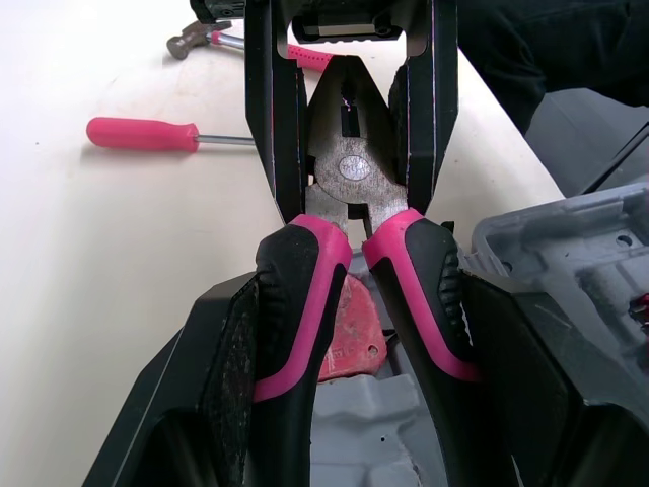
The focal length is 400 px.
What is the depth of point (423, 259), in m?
0.09
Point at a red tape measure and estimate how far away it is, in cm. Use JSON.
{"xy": [349, 341], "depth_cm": 18.7}
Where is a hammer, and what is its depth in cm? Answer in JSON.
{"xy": [188, 41], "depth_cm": 38.2}
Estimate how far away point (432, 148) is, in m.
0.10
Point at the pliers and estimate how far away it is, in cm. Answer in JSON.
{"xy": [351, 166], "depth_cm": 10.7}
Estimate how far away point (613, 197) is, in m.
0.22
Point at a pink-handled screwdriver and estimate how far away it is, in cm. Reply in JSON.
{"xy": [141, 133], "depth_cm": 30.3}
